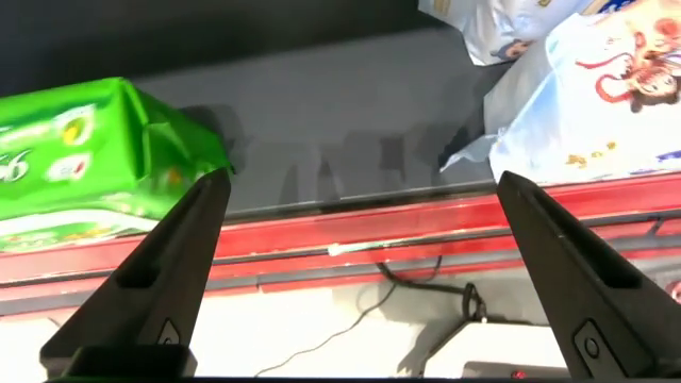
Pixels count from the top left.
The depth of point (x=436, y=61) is 27.9 cm.
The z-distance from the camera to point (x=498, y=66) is 27.2 cm.
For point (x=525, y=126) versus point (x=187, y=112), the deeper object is point (x=187, y=112).
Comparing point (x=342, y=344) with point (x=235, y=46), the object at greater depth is point (x=342, y=344).
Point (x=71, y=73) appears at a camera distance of 31.9 cm.
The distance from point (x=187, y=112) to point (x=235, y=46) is 7.1 cm.
